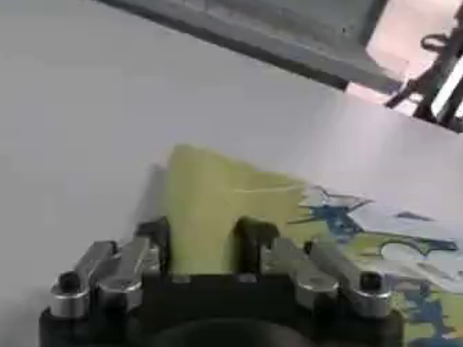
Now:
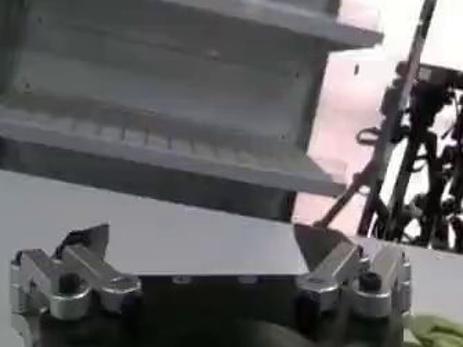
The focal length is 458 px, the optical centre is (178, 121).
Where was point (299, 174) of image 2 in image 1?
[356, 64]
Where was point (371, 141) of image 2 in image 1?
[436, 47]
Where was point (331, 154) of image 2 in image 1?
[392, 52]
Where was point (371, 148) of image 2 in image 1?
[435, 54]
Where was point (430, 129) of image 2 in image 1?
out of view
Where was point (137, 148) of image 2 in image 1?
[197, 12]
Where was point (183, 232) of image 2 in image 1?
[244, 76]
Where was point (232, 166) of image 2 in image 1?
[289, 46]
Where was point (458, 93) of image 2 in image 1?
out of view
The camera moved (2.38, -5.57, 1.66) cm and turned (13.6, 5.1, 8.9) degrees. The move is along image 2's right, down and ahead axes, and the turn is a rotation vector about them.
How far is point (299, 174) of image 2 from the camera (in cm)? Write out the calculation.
In image 1: (356, 64)
Lens distortion: small
Without the rotation = (356, 64) rotated by (-13.6, -5.1, -8.9) degrees = (307, 150)
Disparity in y = 150 - 174 = -24 px
Pixels from centre = 150 - 121 = 29 px
Depth = (focal length · move down - pixels from centre · move ahead) / disparity = (458 · (-5.57) - 29 · 1.66) / (-24) = (-2551.06 - 48.14) / (-24) = -2599.2 / (-24) = 108.3 cm
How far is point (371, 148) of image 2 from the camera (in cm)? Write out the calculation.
In image 1: (435, 54)
Lens distortion: small
Without the rotation = (435, 54) rotated by (-13.6, -5.1, -8.9) degrees = (376, 130)
Disparity in y = 130 - 148 = -18 px
Pixels from centre = 130 - 121 = 9 px
Depth = (focal length · move down - pixels from centre · move ahead) / disparity = (458 · (-5.57) - 9 · 1.66) / (-18) = (-2551.06 - 14.94) / (-18) = -2566 / (-18) = 142.6 cm
